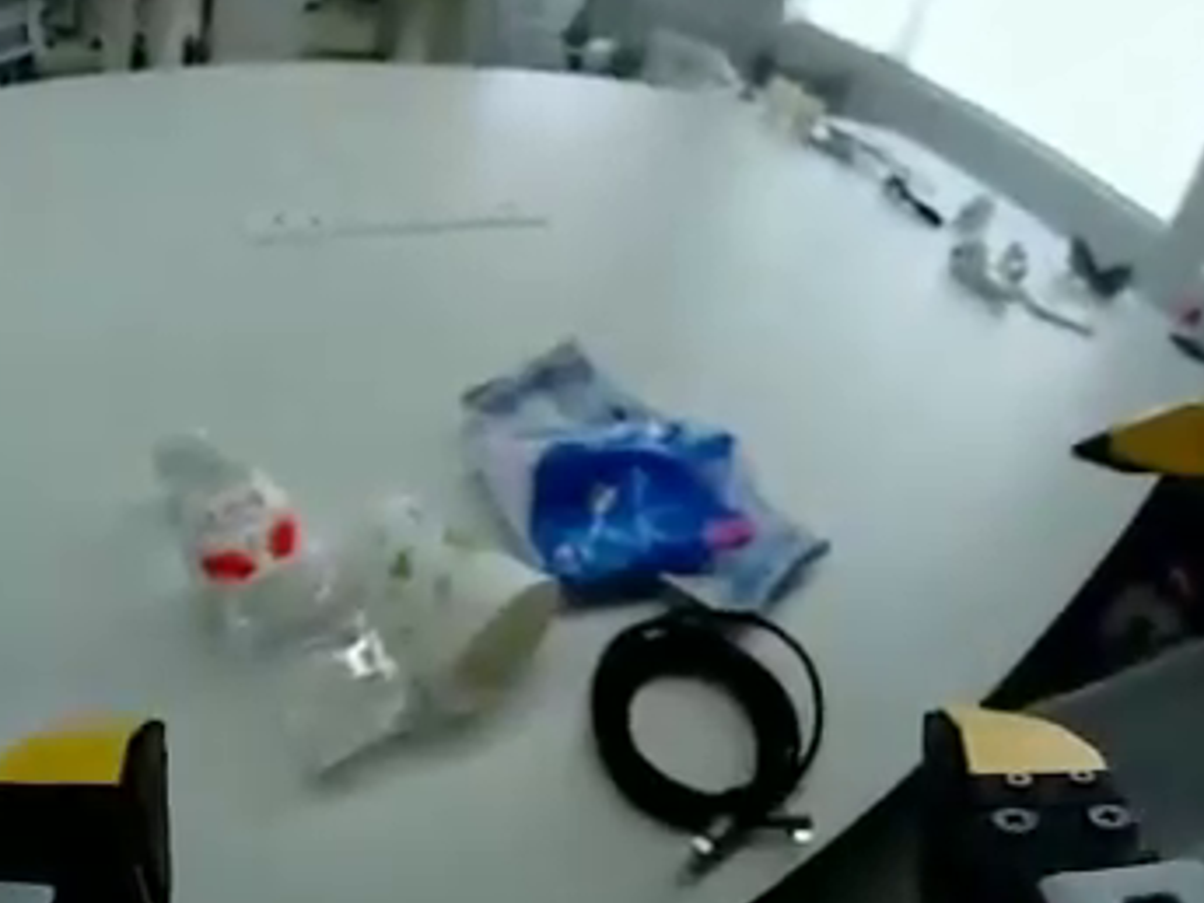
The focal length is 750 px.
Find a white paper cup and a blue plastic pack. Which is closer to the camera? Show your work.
White paper cup: pixel (460, 614), depth ≈ 27.8 cm
Blue plastic pack: pixel (624, 495), depth ≈ 39.3 cm
Compare the depths: 27.8 < 39.3
Closer to the camera: white paper cup
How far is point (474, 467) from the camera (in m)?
0.427
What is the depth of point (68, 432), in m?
0.377
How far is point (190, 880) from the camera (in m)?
0.219
